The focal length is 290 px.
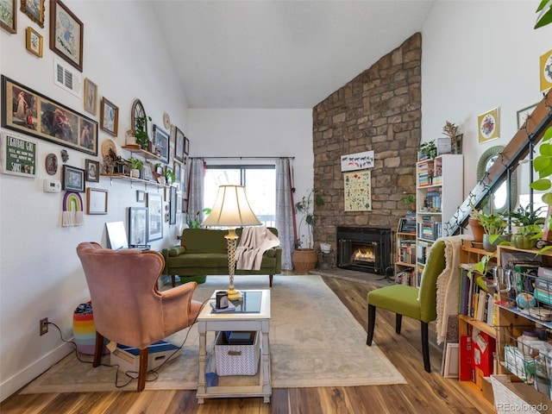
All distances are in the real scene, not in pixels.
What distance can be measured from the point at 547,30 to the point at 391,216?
2.85 metres

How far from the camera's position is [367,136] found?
16.4 feet

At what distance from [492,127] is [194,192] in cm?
491

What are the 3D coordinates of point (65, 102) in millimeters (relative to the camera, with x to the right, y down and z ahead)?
(-1696, -843, 2318)

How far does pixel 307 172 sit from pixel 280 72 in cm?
195

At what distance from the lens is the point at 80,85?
2.52m

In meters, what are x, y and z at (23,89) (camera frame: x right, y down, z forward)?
(-1.68, -0.78, 1.92)

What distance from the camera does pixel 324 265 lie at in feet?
18.3

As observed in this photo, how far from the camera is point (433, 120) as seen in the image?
414 centimetres

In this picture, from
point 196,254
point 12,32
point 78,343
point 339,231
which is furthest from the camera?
point 339,231

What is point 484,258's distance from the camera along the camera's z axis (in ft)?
5.23

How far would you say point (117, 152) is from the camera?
316cm

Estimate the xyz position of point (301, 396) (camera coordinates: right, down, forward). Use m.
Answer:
(0.16, 1.18, 1.80)

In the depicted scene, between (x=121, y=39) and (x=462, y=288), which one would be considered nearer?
(x=462, y=288)

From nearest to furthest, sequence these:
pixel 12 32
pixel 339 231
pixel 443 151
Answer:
pixel 12 32 → pixel 443 151 → pixel 339 231

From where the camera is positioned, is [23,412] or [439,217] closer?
[23,412]

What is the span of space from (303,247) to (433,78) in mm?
3647

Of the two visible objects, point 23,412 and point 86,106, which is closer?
point 23,412

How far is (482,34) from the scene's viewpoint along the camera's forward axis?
323cm

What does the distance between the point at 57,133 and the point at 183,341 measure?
6.55ft

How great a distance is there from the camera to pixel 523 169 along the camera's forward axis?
8.68 ft

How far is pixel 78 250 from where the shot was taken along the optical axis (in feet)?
6.23

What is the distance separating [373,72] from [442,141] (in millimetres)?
2066
